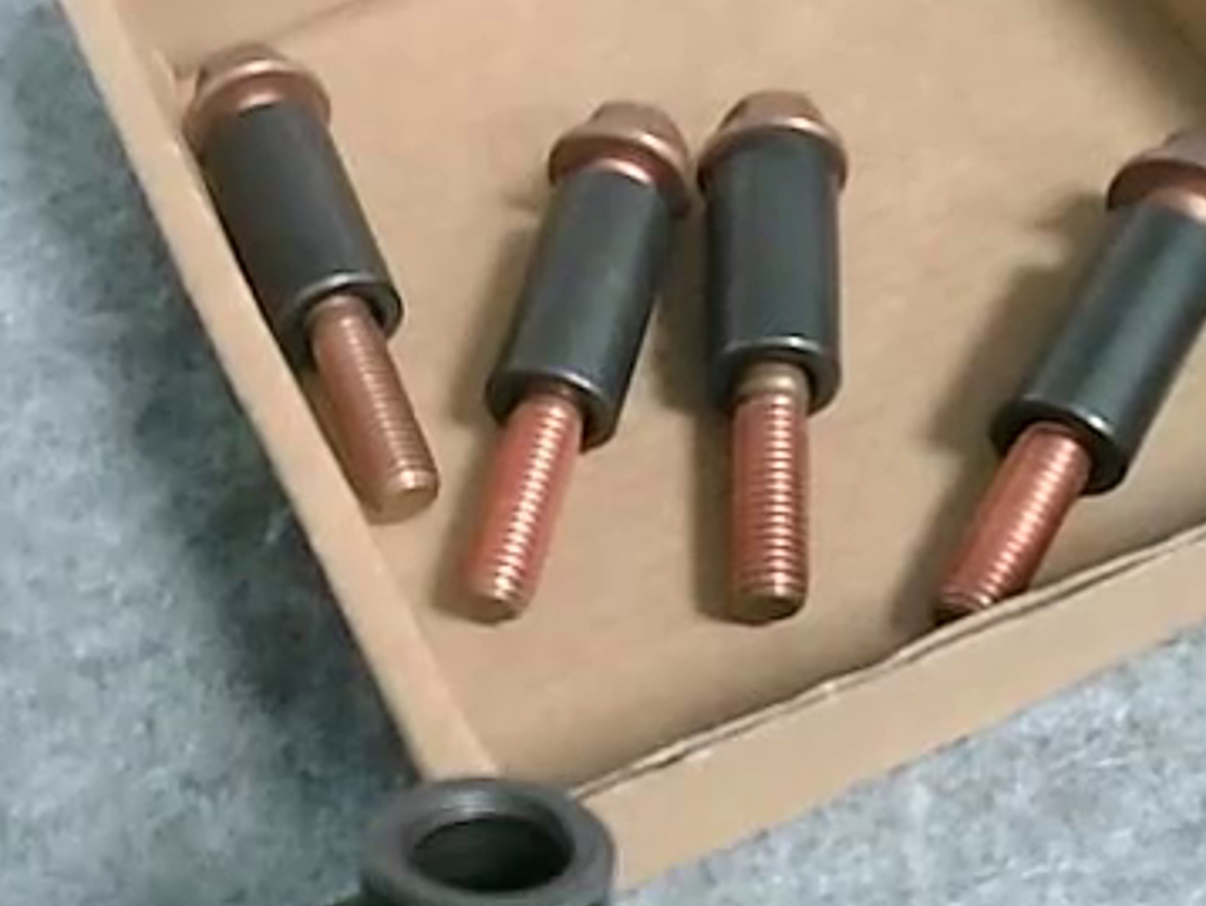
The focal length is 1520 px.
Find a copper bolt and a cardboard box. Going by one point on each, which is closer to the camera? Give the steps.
Copper bolt: at (773, 392), depth ≈ 18.3 cm
Cardboard box: at (1005, 21), depth ≈ 22.0 cm
Comparison: 18.3 < 22.0
Closer: copper bolt
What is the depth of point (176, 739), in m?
0.18
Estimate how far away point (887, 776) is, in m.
0.17
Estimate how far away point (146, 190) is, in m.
0.17
